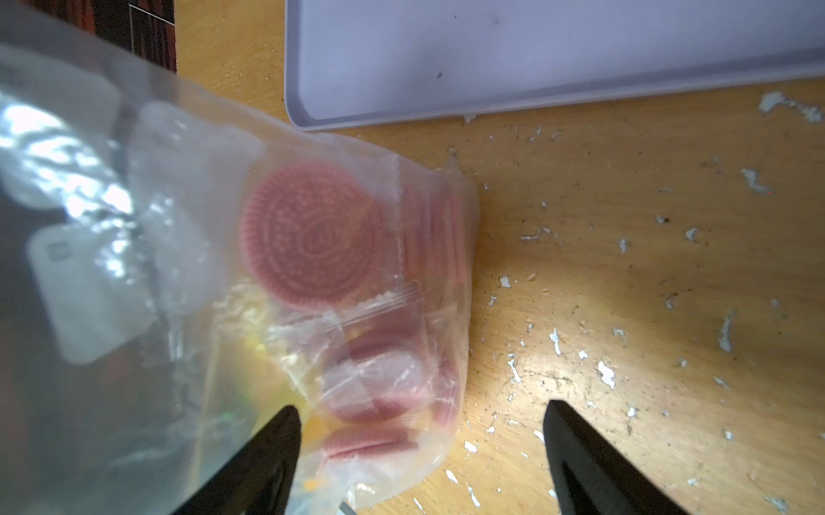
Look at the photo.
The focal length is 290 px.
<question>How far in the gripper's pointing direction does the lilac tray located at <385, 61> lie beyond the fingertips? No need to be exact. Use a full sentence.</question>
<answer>The axial distance from the jaws to the lilac tray located at <385, 61> is 7 inches.</answer>
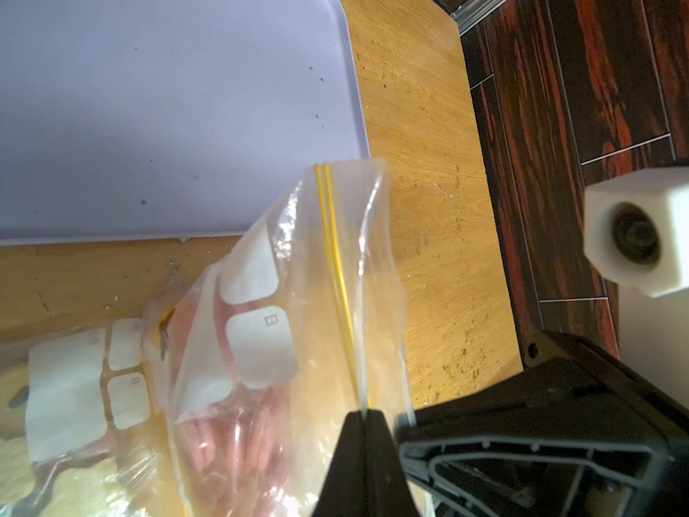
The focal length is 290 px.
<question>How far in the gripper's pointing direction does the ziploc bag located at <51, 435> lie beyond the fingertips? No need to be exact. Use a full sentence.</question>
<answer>The axial distance from the jaws to the ziploc bag located at <51, 435> is 1 inch.</answer>
